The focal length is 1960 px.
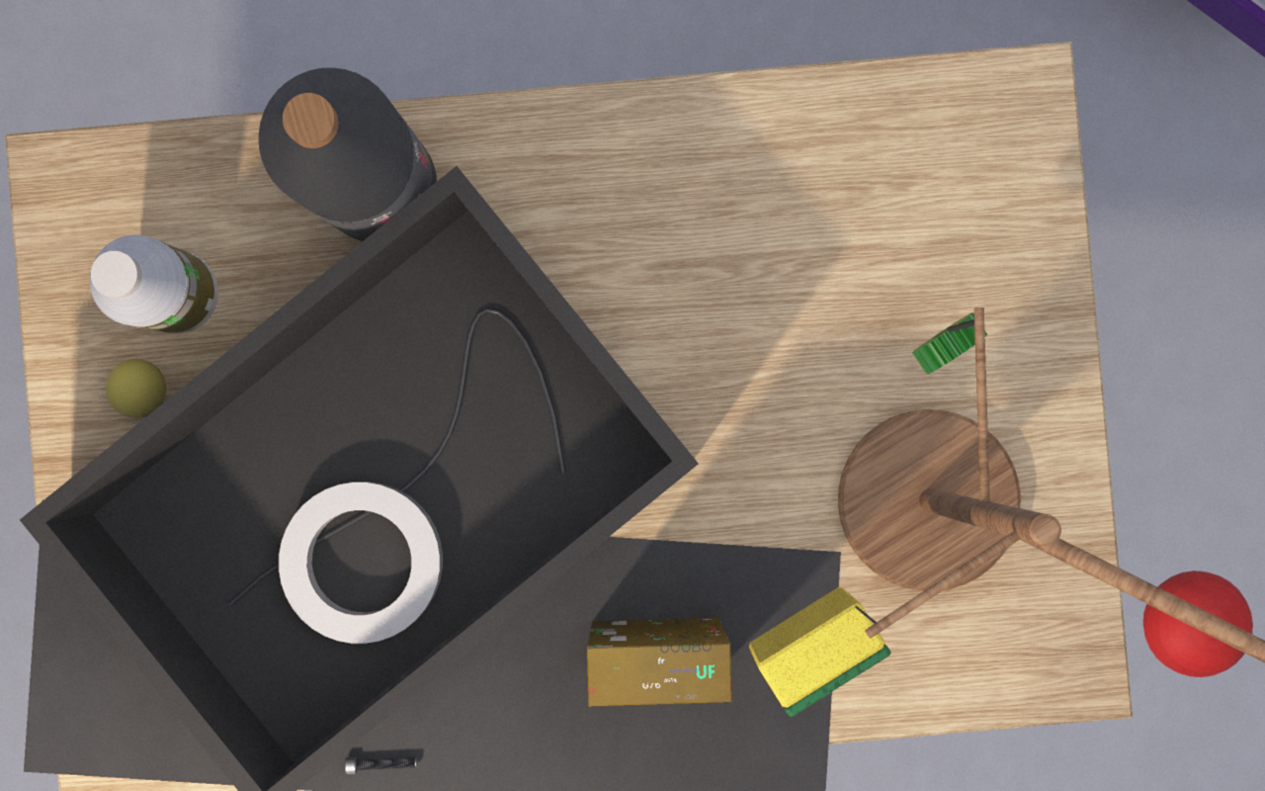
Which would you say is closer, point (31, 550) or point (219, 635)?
point (219, 635)

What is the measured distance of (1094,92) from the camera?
226.7cm

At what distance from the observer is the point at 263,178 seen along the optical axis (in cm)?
144.6

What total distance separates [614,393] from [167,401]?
32.3cm

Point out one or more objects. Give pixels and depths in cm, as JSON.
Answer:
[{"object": "bolt", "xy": [378, 763], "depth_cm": 143.0}, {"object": "ball", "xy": [135, 388], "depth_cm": 140.1}]

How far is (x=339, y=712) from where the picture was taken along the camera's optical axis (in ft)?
4.715

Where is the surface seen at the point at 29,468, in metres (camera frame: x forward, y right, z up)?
(2.260, -0.696, -0.084)

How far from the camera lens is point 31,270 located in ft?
4.741

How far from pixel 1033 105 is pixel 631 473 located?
0.403m

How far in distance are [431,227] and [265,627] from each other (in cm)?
31.9

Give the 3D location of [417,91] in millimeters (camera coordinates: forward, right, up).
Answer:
(2266, -249, 352)

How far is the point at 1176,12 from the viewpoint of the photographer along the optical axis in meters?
2.268

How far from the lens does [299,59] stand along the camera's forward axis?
226.7 cm

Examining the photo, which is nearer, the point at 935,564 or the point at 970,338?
the point at 970,338

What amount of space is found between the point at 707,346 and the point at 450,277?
0.196 metres

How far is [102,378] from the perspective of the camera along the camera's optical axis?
144.4 centimetres

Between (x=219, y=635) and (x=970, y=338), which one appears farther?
(x=219, y=635)

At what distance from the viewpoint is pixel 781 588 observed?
1442mm
